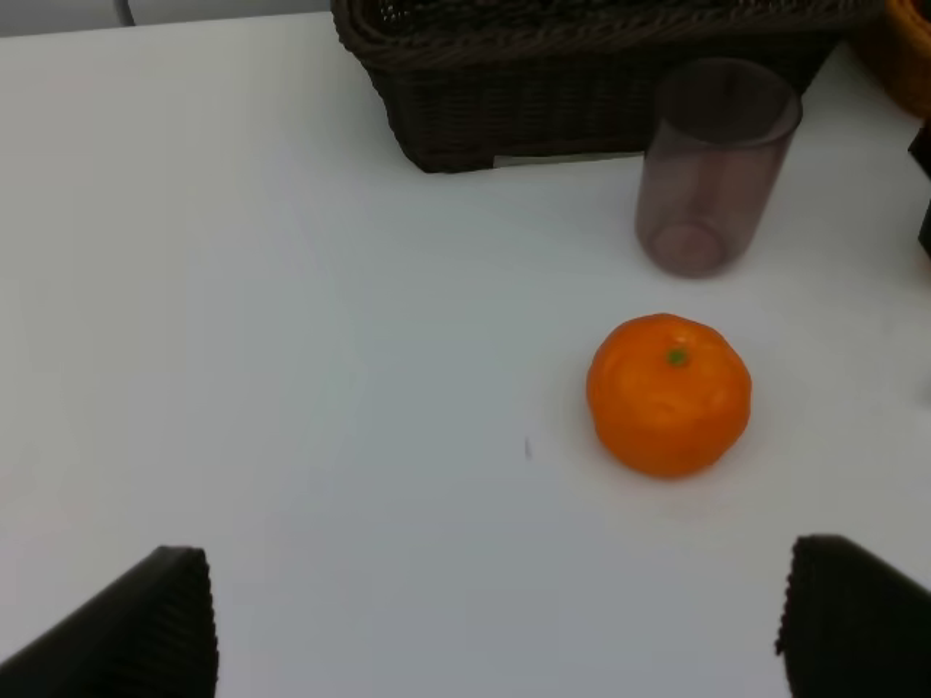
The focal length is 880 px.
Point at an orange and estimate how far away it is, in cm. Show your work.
Position in the image: (669, 394)
Edge pixels: (608, 337), (723, 452)
Apparent span = sqrt((723 - 608)^2 + (452 - 337)^2) = 163 px
Real span ≈ 7.4 cm
Distance from the camera = focal length * real span / apparent span = 880 * 7.4 / 163 = 40.0 cm
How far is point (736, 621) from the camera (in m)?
0.384
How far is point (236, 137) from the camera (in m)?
0.571
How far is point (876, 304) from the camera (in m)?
0.485
